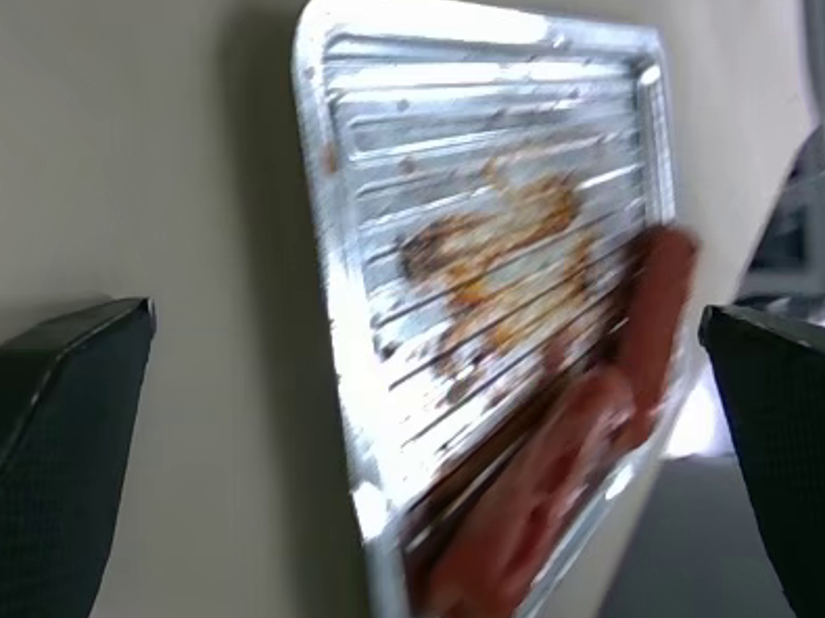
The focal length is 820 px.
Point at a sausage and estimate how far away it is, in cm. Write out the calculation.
Location: (667, 251)
Opposite edges: (620, 331), (673, 342)
Size in the image = sqrt((673 - 620)^2 + (342 - 331)^2) = 54 px
True size: about 1.6 cm
Distance = focal length * true size / size in the image = 820 * 1.6 / 54 = 24.3 cm
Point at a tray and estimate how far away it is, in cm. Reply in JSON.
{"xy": [485, 147], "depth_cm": 18.5}
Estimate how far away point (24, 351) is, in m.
0.074
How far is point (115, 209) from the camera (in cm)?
10.3
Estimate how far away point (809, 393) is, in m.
0.077
